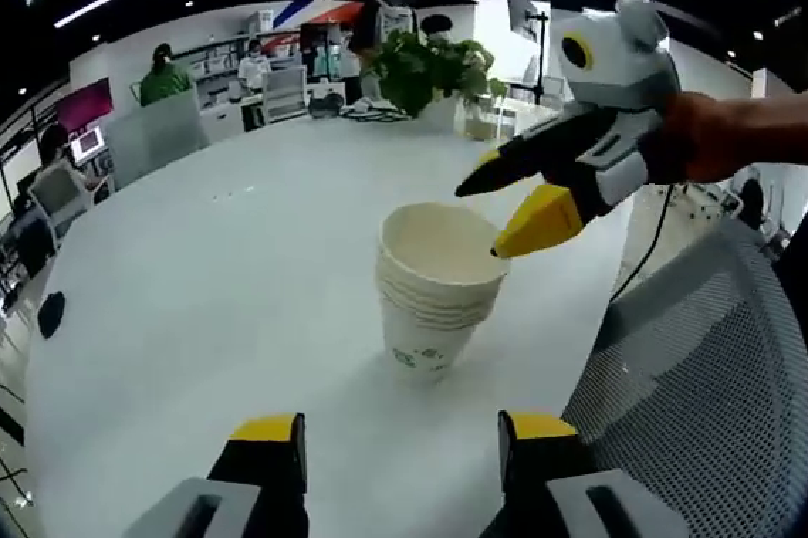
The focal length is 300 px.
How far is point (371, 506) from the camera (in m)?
0.150
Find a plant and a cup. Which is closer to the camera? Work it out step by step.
Plant: at (416, 73), depth ≈ 60.2 cm
Cup: at (452, 288), depth ≈ 14.5 cm
Comparison: 14.5 < 60.2
Answer: cup
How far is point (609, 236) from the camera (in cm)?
38.2
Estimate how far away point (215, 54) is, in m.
2.927
